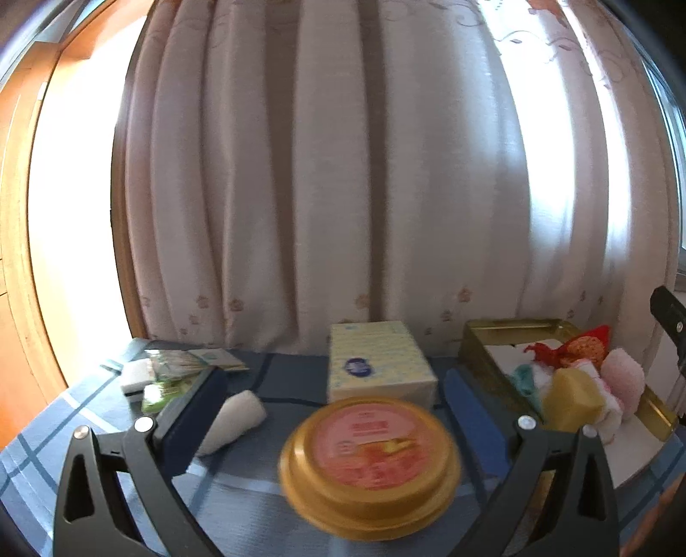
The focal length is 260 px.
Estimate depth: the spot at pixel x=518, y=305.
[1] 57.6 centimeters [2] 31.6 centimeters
2
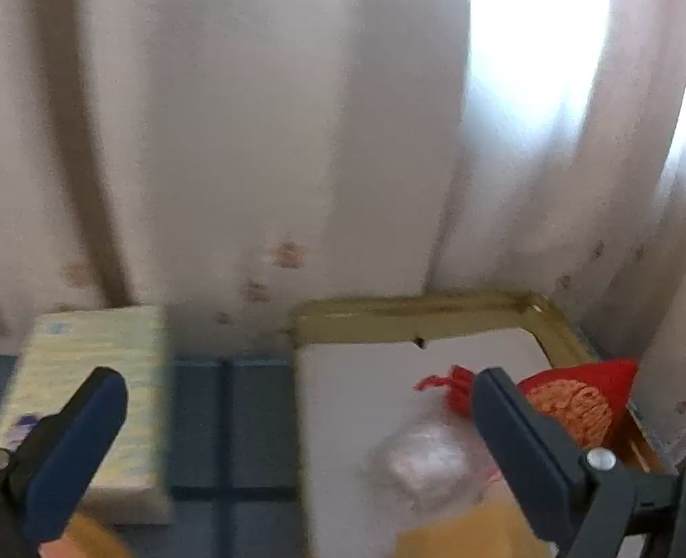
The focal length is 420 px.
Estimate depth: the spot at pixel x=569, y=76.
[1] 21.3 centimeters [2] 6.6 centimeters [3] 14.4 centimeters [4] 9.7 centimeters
1
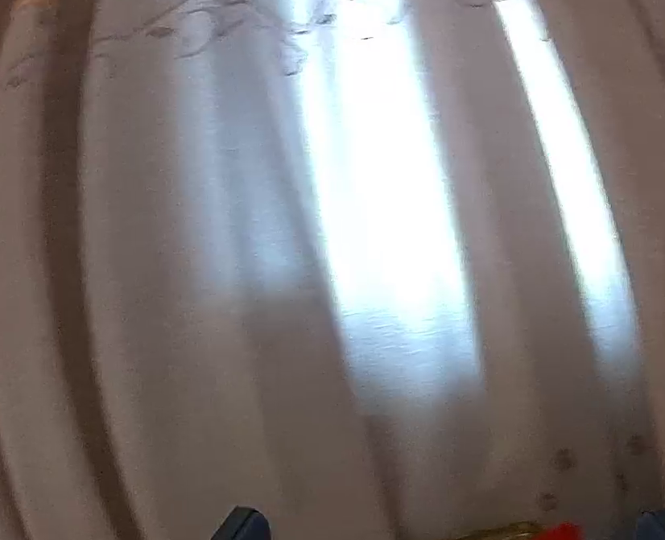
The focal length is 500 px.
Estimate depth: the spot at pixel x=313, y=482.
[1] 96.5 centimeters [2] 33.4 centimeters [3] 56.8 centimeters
2
